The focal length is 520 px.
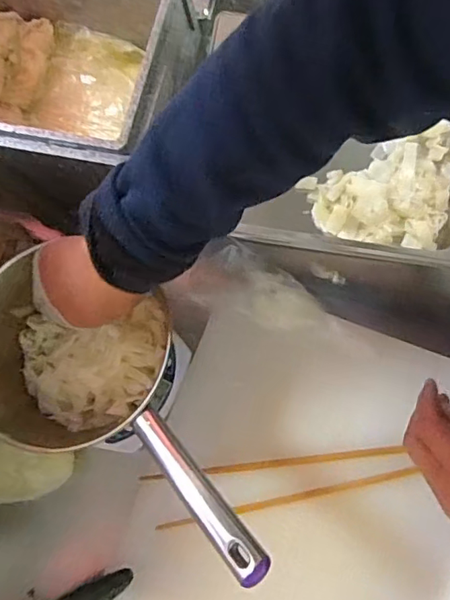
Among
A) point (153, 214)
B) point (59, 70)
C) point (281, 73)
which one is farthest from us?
point (59, 70)

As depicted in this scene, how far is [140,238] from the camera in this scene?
35.7cm

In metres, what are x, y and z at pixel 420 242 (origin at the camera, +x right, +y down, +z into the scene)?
(0.235, -0.070, 0.584)

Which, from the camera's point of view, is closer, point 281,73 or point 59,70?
point 281,73

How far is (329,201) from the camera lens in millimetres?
613

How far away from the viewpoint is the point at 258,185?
33.3cm

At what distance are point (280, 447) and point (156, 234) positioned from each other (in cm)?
30.5

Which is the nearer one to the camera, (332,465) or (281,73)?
(281,73)

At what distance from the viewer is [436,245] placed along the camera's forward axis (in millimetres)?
580

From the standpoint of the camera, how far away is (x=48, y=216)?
61.8cm

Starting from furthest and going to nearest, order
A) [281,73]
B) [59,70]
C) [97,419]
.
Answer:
[59,70] → [97,419] → [281,73]

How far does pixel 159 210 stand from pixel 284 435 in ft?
1.039

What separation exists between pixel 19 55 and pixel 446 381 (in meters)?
0.605

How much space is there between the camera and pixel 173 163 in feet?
1.066

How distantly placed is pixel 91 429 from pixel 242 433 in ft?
0.497

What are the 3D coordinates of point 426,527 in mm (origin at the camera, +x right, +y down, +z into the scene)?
(214, 233, 528)

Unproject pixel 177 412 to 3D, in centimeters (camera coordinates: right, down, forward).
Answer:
(-4.3, 11.4, 56.0)

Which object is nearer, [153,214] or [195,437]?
[153,214]

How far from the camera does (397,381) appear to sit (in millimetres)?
555

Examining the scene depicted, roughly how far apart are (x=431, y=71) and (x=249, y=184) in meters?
0.128

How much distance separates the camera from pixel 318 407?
0.565m

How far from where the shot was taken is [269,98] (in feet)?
0.945

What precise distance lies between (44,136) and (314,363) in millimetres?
356
